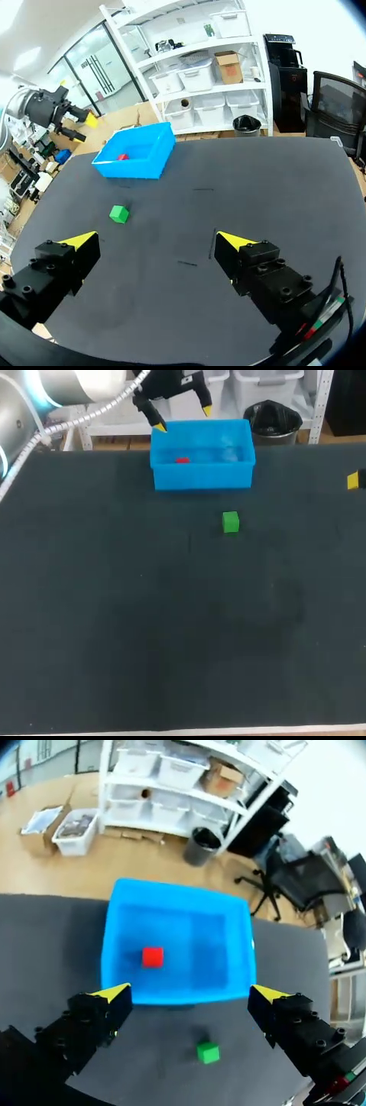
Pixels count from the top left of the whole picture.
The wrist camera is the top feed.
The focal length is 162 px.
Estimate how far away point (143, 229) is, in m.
0.330
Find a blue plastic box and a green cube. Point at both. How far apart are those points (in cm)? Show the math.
Blue plastic box: pixel (133, 166), depth ≈ 40.7 cm
Green cube: pixel (120, 214), depth ≈ 34.8 cm
Gap in the image plane ≈ 11.4 cm
Depth gap = 40.7 − 34.8 = 5.9 cm
Straight-line distance = √(gap in the image plane² + depth gap²) = √(11.4² + 5.9²) = 12.8 cm
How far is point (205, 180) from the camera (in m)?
0.355
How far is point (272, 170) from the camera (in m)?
0.295
